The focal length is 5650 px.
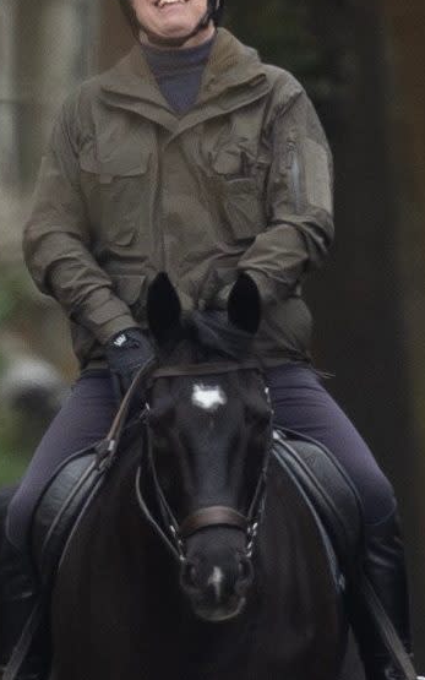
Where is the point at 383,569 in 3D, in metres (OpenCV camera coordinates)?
(0.48, 0.65, 15.95)

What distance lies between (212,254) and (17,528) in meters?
0.98

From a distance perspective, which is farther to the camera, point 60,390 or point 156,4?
point 60,390

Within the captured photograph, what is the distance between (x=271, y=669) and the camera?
48.6ft

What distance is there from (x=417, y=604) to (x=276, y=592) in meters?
16.8

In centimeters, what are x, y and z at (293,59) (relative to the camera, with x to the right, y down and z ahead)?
(39, -135, 2720)

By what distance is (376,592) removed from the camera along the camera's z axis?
16.0m

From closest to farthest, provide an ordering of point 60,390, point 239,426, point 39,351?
point 239,426 → point 60,390 → point 39,351

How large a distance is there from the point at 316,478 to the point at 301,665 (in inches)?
25.9

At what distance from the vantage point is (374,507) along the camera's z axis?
623 inches

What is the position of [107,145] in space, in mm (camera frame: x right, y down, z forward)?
(-287, -531, 15410)

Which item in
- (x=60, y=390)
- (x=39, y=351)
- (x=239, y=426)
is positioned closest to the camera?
(x=239, y=426)

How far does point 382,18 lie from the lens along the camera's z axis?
28405mm

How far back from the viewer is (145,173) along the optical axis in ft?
50.2

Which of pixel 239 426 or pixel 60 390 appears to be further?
pixel 60 390

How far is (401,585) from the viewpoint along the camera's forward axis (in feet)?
52.6

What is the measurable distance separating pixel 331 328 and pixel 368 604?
15.0m

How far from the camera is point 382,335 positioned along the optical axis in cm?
3171

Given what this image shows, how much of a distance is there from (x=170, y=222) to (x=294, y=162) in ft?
1.23

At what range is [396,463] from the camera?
32061mm

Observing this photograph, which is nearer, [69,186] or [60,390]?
[69,186]

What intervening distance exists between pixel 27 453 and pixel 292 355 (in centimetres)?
2879

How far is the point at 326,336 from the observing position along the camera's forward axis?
3092 cm
